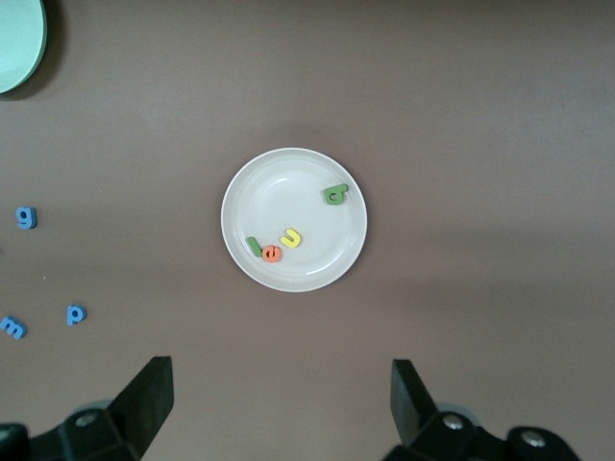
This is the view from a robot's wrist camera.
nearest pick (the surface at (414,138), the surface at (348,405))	surface at (414,138)
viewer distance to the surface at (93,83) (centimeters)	51.6
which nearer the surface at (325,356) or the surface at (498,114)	surface at (498,114)
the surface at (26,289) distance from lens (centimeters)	58.7
